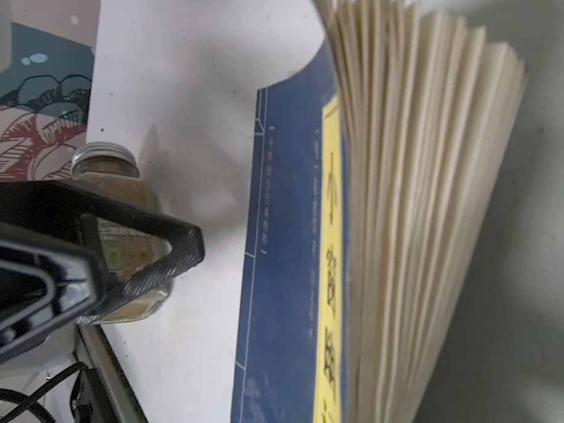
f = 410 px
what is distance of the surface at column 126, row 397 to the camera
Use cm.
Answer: 36.7 cm
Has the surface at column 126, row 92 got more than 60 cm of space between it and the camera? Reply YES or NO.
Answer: NO
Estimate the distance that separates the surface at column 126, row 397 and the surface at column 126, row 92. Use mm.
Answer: 250 mm
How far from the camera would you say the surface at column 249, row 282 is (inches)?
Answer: 8.0 in
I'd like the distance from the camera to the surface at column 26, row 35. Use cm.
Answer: 54.7 cm
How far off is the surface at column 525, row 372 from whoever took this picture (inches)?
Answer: 3.7 in
